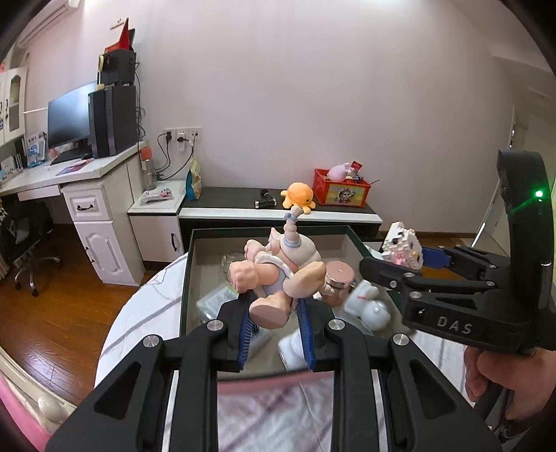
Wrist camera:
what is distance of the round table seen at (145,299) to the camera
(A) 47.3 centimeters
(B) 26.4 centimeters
B
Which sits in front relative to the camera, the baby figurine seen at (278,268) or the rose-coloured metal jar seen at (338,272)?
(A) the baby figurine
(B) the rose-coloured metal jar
A
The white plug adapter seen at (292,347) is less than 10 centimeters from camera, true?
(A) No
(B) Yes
A
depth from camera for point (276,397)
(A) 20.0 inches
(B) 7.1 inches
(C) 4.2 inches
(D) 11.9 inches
B
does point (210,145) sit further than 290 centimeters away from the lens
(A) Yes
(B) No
B
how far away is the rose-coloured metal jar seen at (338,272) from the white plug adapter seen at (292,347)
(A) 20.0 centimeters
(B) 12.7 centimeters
B
